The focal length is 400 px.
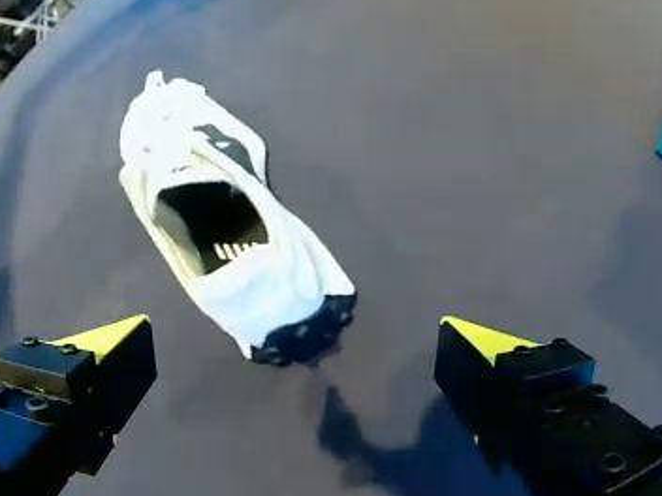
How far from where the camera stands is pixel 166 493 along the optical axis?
261mm

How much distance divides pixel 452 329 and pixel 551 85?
11.25 inches

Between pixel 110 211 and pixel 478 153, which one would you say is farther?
pixel 110 211

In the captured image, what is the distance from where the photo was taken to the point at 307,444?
25.5 centimetres

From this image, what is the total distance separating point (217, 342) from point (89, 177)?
0.880ft

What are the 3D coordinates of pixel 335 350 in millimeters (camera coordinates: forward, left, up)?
(273, -4, -72)

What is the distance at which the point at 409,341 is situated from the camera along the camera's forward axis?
263mm

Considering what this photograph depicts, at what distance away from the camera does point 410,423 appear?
0.244 m

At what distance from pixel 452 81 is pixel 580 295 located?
0.687 ft

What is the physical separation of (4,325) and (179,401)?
0.941 ft

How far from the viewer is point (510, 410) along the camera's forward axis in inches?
3.02

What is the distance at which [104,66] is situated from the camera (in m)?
0.478

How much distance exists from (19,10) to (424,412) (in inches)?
111.69

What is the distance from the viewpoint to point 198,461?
0.266 meters

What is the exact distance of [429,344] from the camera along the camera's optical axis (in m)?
0.258

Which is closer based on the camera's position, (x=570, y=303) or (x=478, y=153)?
(x=570, y=303)

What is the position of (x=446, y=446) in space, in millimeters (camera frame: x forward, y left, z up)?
(233, -78, -134)

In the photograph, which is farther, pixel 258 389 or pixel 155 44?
pixel 155 44

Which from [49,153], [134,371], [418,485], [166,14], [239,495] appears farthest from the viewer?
[166,14]

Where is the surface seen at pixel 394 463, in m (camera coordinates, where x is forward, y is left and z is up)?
(0.237, -0.044, -0.147)

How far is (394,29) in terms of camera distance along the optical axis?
35.2 centimetres

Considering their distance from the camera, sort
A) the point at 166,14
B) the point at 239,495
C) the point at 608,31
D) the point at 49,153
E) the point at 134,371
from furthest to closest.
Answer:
the point at 166,14, the point at 49,153, the point at 608,31, the point at 239,495, the point at 134,371

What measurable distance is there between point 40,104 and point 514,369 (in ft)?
2.381
